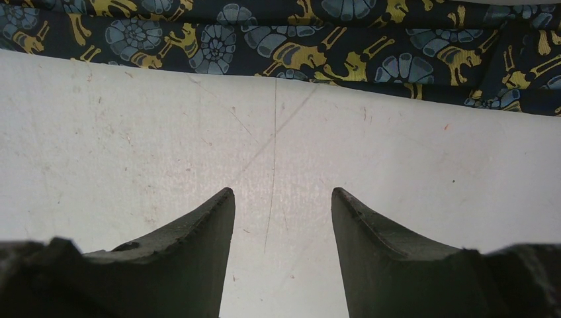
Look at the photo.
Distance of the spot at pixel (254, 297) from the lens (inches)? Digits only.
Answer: 11.2
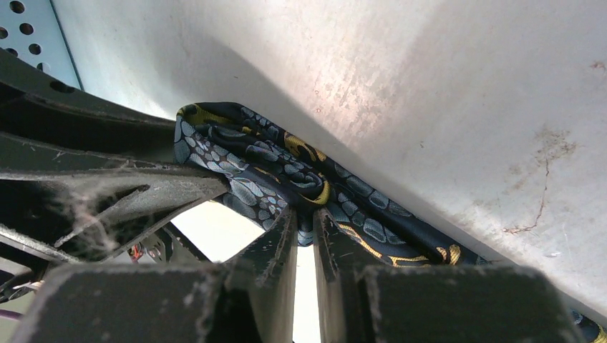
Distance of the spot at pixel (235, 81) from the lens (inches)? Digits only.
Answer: 6.2
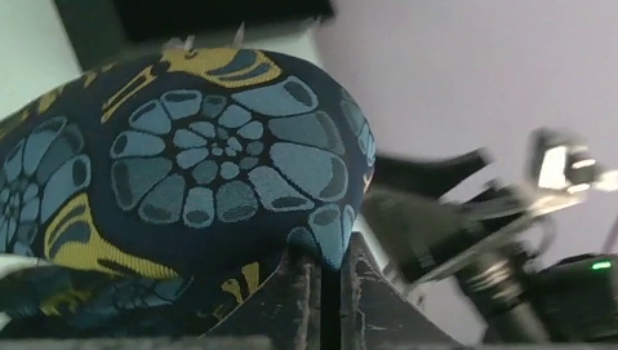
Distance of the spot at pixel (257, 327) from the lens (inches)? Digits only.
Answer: 3.2
